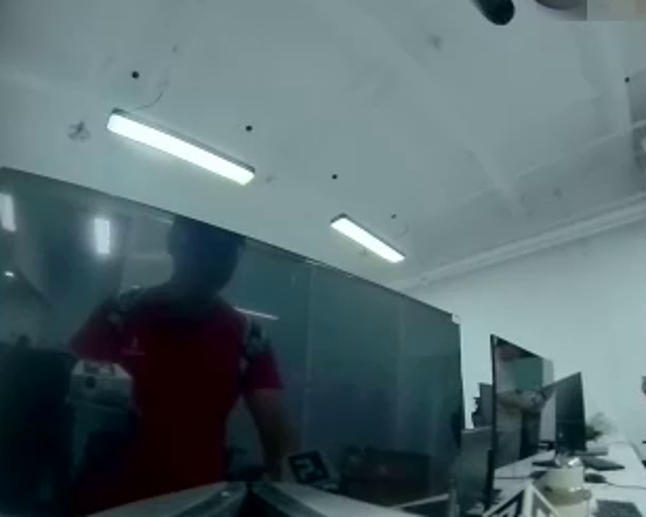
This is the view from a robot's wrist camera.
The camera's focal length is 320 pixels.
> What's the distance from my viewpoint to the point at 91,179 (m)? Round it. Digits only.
2.9
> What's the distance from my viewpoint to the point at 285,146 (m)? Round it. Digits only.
3.1
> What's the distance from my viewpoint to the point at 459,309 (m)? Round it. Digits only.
4.1
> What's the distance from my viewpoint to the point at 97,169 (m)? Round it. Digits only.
2.8
